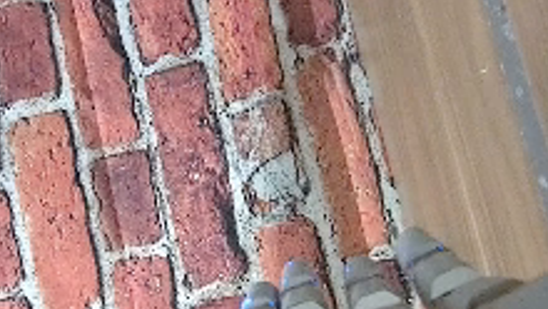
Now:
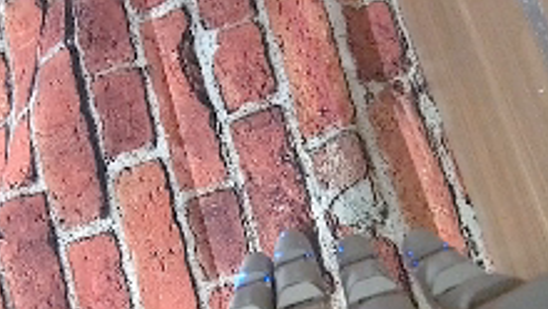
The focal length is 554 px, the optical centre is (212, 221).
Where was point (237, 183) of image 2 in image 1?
[150, 145]
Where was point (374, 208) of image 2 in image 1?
[296, 183]
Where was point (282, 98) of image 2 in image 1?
[205, 54]
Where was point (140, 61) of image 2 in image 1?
out of view
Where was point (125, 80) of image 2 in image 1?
[27, 16]
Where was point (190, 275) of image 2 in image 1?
[92, 244]
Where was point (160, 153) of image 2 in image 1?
[64, 104]
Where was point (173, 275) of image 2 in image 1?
[72, 243]
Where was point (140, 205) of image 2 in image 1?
[38, 162]
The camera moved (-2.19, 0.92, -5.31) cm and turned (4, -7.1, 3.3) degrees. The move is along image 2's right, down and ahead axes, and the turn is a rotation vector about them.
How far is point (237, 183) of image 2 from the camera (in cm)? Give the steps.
Same point in image 1: (150, 145)
Lens distortion: small, but non-square pixels can throw off triangulation
Depth: about 58.0 cm
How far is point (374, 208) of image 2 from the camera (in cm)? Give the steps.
Same point in image 1: (296, 183)
Lens distortion: small
Without the rotation = (296, 183) rotated by (-4, 7.1, -3.3) degrees = (366, 214)
Shift in x = 366 - 374 = -8 px, too small to triangulate
Depth: about 53.0 cm
